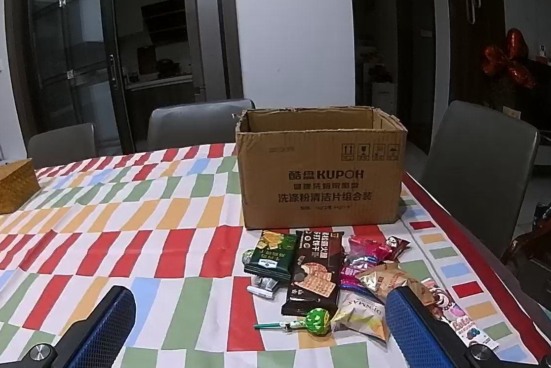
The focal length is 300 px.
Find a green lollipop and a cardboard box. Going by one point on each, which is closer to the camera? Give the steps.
Green lollipop: pixel (316, 319), depth ≈ 26.9 cm
Cardboard box: pixel (319, 169), depth ≈ 39.4 cm
Depths: 26.9 < 39.4
Closer: green lollipop
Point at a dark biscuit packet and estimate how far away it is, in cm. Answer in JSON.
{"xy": [316, 273], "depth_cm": 32.5}
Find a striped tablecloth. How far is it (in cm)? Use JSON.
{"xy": [115, 241], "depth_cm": 44.6}
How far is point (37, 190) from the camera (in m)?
0.683
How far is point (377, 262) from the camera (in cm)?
33.0
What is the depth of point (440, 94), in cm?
230.0
